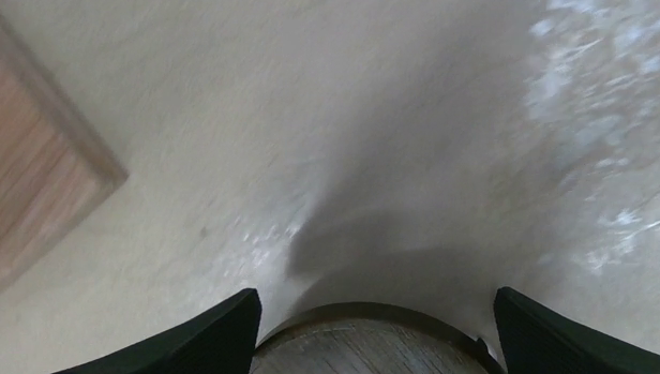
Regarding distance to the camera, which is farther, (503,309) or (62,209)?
(62,209)

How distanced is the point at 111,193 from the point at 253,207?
0.06m

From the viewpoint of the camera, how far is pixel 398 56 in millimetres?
140

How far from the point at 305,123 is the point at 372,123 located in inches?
0.87

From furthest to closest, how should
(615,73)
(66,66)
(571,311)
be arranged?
(66,66), (571,311), (615,73)

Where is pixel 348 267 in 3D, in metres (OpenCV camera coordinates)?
(0.007, 0.028, 0.162)

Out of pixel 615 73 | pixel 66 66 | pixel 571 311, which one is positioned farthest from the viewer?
pixel 66 66

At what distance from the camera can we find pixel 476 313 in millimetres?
153

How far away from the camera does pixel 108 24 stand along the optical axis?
0.540 feet

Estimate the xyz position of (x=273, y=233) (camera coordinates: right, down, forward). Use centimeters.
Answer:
(-1.9, 1.6, 16.7)

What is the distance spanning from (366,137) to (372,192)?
0.02m

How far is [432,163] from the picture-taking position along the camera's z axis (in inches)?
5.69

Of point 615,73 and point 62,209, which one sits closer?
point 615,73

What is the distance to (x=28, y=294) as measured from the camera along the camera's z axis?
0.21 metres

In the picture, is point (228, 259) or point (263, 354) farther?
point (228, 259)

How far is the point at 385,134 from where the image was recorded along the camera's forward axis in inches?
5.78

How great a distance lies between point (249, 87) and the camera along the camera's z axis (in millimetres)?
156

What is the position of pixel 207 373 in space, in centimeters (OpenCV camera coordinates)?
(-2.6, 4.0, 10.3)

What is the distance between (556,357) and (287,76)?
11.0 cm

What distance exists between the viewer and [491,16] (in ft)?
0.42

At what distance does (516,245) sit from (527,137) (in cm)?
3.5

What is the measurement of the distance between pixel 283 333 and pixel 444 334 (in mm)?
47

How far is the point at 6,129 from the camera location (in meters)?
0.17
